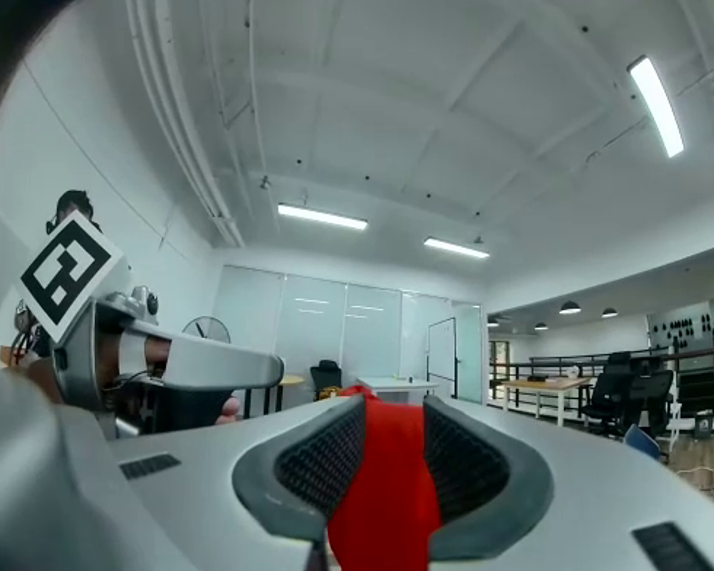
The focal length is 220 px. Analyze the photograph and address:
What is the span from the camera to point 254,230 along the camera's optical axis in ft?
12.752

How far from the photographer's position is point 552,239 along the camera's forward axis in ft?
10.120

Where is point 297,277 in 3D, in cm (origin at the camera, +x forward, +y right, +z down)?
(384.0, -103.4, -13.9)

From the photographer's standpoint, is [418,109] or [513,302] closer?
[418,109]

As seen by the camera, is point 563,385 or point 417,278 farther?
point 417,278

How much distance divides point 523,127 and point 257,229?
4.446 m

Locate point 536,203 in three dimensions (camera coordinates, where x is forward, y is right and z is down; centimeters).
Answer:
(293.8, 308.7, -146.2)

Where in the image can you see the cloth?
[385,528]

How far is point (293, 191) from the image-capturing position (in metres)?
3.491

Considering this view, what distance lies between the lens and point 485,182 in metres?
2.919

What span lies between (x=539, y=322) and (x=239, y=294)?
6449 millimetres

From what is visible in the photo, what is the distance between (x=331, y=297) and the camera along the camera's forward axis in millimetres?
3864

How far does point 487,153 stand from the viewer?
2.423 metres

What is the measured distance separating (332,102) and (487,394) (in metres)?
5.864

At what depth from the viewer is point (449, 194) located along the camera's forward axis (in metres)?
3.343

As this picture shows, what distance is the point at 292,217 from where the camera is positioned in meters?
4.080

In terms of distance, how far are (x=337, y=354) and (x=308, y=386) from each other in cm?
70.4

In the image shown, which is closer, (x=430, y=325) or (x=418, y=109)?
(x=418, y=109)
